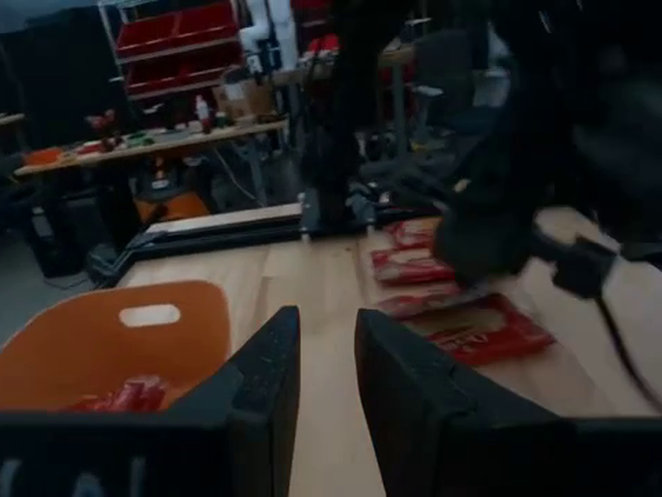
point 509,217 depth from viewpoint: 0.356 m
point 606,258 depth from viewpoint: 0.370 m
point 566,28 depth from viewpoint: 0.279 m
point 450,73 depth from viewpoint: 3.204 m
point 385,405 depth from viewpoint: 0.083 m
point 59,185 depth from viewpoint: 2.820 m
